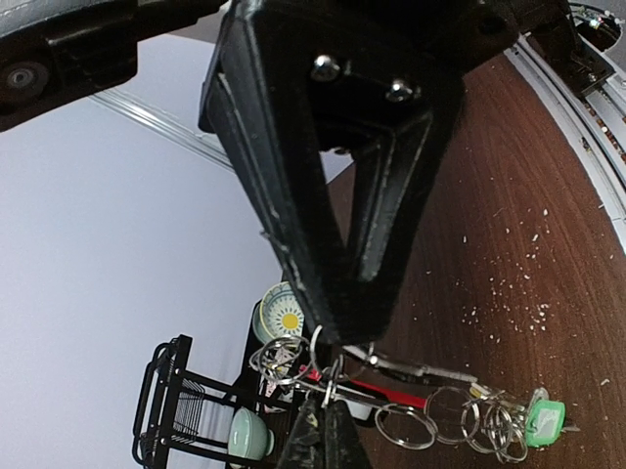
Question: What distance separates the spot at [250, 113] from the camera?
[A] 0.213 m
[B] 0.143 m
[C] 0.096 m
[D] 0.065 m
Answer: [D]

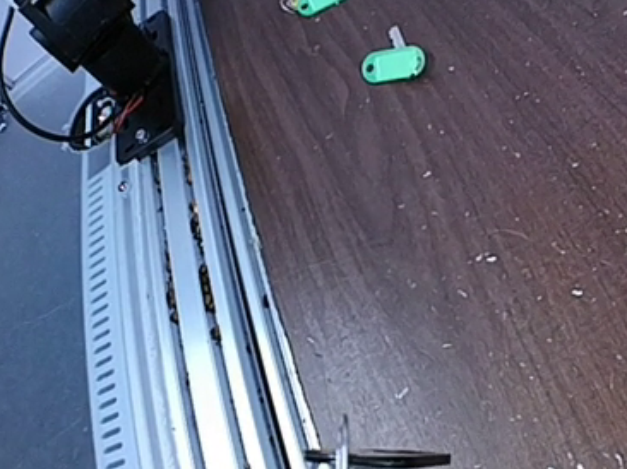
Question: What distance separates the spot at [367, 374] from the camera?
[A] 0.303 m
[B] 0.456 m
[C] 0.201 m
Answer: [A]

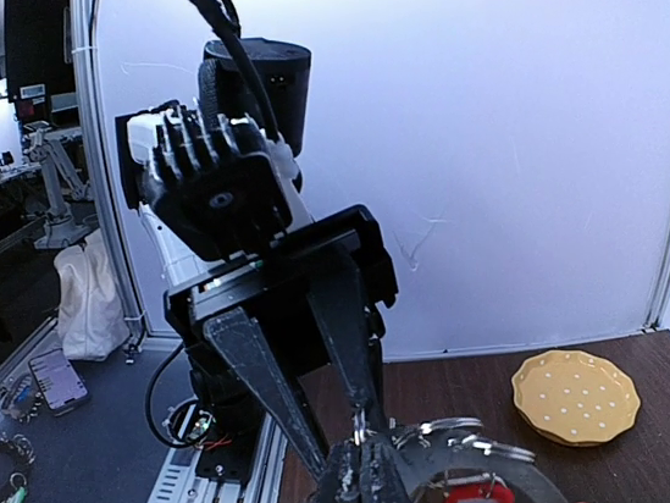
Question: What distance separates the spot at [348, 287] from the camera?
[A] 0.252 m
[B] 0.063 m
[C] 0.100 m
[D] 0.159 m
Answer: [D]

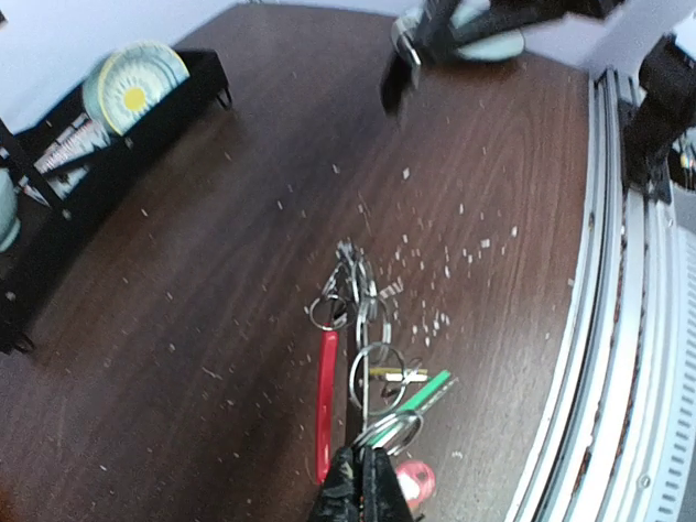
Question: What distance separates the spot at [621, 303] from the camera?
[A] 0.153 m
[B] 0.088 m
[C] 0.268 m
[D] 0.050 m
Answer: [C]

